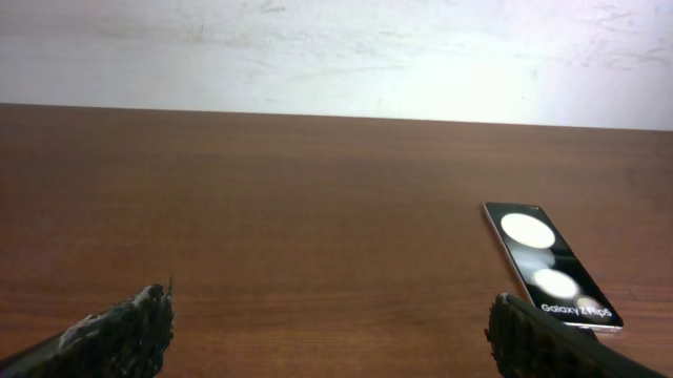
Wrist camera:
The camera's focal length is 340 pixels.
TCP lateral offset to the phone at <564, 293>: Right: 21 cm
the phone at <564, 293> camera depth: 31 cm
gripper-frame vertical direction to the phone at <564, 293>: Down
